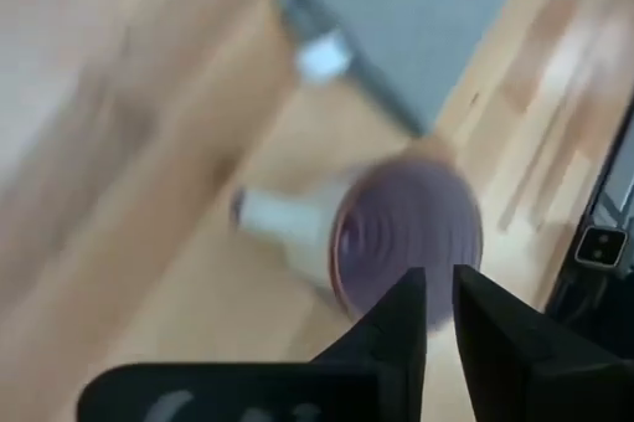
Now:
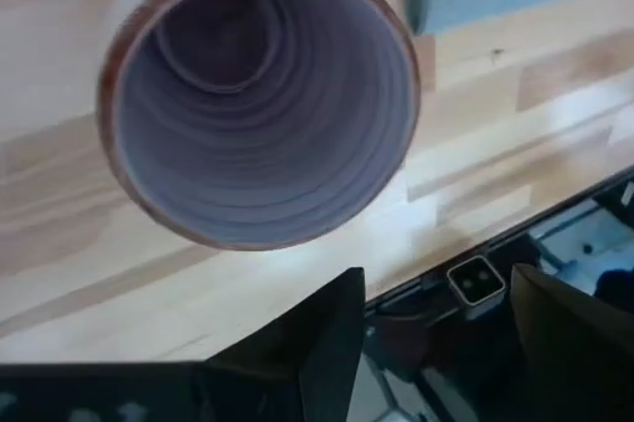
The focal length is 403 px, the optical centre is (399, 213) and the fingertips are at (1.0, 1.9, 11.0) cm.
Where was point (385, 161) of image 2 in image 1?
[471, 218]
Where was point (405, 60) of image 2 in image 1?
[439, 165]
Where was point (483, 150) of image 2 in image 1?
[523, 158]
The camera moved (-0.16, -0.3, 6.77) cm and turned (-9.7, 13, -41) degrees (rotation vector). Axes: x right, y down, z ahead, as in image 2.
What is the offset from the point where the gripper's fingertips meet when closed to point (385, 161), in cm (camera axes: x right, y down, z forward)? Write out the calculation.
In image 1: (471, 218)
Lens distortion: small, but the parallax is too slight for a reliable depth
Depth by eye ≈ 13.9 cm
Right of the camera = (x − centre x) × depth / focal length = (385 − 399) × 13.9 / 403 = -0.5 cm
Down from the camera = (y − centre y) × depth / focal length = (161 − 213) × 13.9 / 403 = -1.8 cm
Offset = (right, down, depth) − fingertips = (-0.5, -1.8, 13.9) − (1.0, 1.9, 11.0) = (-1.5, -3.7, 2.9) cm
Between the fingers? no
